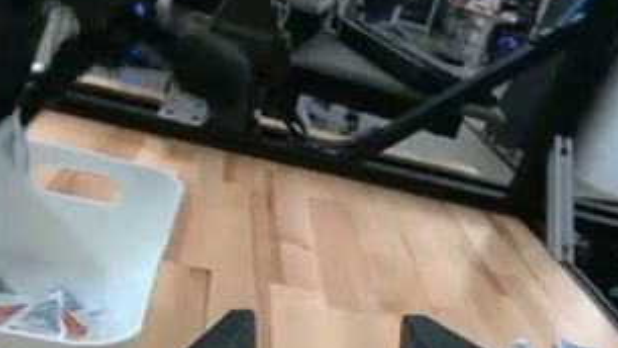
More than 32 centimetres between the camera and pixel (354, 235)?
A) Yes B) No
A

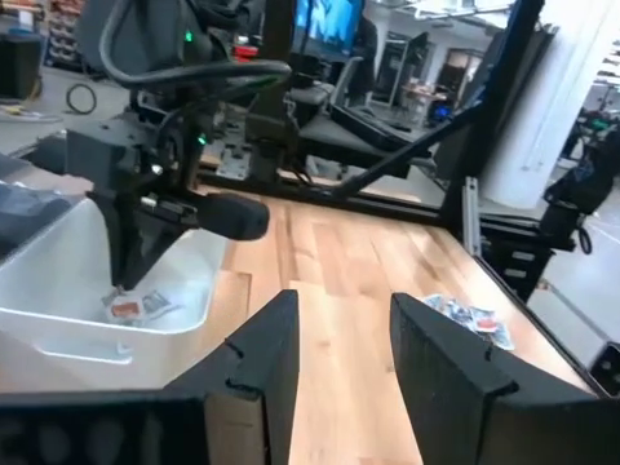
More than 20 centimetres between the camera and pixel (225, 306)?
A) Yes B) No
A

